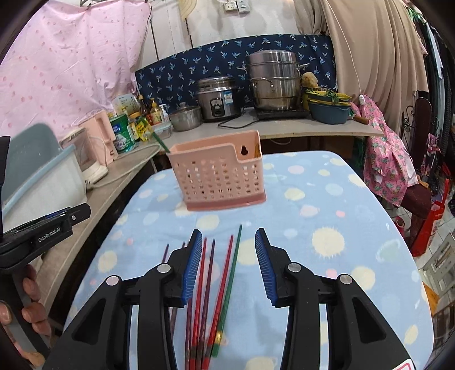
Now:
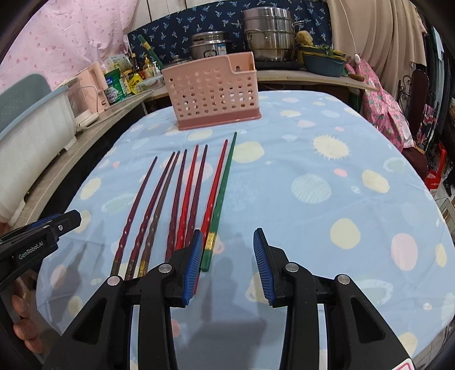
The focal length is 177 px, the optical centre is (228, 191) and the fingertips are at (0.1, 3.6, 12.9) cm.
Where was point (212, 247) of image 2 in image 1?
[220, 341]
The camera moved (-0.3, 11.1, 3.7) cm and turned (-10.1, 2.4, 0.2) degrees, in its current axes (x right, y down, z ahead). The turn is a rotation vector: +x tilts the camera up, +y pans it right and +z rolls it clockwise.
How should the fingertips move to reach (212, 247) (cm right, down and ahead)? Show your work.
Match in image 1: (220, 341)
Lens distortion: too large to triangulate
Depth ~ 16.3 cm
Right of the camera ~ -1.6 cm
Down from the camera ~ 5.4 cm
From the fingertips = (right, down, depth) - fingertips = (-1.6, 5.4, 16.3) - (0.1, 3.6, 12.9) = (-1.7, 1.8, 3.4) cm
Would closing now pinch that exact spot? no
